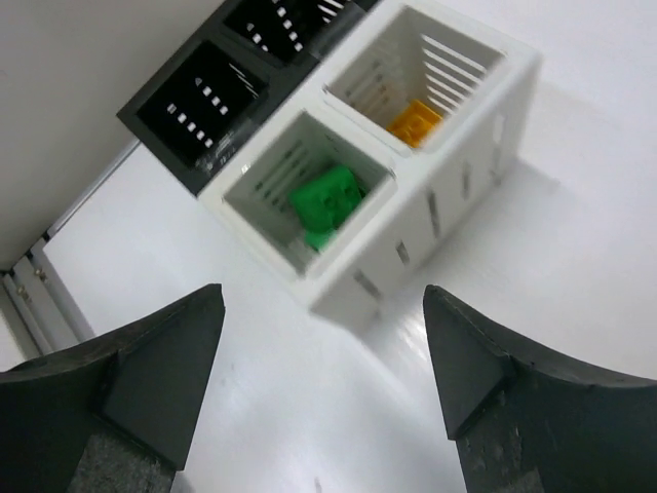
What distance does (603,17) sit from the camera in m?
0.351

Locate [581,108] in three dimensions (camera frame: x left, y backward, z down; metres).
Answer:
(-0.203, -0.332, -0.113)

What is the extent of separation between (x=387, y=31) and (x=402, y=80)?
46mm

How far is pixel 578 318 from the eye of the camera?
0.286m

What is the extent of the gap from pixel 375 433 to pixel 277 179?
20.0 cm

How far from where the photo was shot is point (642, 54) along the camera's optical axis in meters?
0.331

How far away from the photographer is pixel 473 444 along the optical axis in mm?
95

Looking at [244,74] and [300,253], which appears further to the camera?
[300,253]

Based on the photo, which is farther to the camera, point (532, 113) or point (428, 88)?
point (532, 113)

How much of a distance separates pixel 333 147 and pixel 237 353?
198mm

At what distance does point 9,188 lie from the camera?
0.437 meters

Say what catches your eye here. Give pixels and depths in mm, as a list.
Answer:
- orange lego (413, 119): 318 mm

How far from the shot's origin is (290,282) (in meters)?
0.214

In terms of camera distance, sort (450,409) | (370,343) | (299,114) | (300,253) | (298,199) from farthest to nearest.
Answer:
1. (300,253)
2. (370,343)
3. (298,199)
4. (299,114)
5. (450,409)

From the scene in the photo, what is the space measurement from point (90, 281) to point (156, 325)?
38.3cm

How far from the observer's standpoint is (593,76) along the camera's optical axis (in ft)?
1.105

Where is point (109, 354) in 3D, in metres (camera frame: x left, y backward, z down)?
(0.047, -0.082, 0.023)

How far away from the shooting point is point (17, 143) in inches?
16.39
